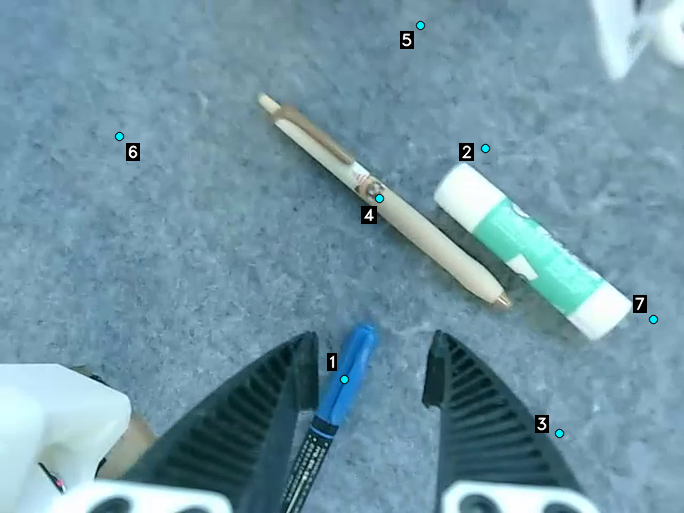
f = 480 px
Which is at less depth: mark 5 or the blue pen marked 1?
blue pen marked 1
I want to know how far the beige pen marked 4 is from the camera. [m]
0.201
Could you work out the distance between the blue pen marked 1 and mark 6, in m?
0.163
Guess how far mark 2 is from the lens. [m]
0.207
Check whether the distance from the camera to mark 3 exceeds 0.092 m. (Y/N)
Y
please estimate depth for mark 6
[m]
0.238
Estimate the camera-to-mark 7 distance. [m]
0.182
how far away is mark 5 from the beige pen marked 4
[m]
0.088
